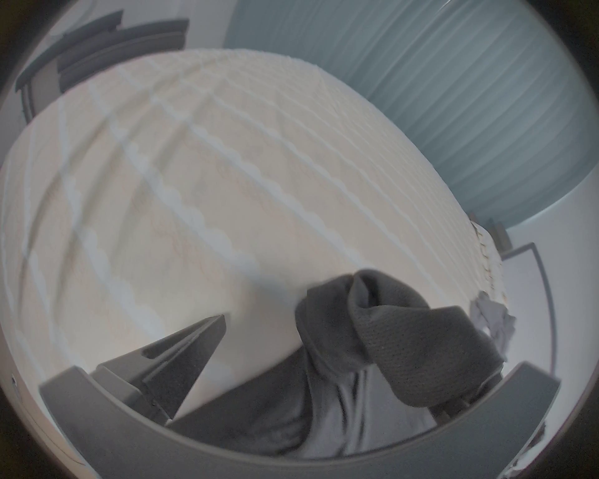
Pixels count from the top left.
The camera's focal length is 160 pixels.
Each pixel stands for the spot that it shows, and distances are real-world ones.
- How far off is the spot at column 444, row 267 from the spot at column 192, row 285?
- around 43.0 cm
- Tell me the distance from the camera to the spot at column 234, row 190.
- around 13.5 cm
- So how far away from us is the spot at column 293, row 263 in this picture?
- around 13.3 cm
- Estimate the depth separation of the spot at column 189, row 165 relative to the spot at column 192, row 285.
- around 2.9 cm
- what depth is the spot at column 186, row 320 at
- around 8.5 cm
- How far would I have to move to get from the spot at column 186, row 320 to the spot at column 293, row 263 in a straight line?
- around 9.0 cm
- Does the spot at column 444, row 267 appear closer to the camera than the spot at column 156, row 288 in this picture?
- no
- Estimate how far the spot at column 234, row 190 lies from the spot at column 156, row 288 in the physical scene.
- around 9.9 cm
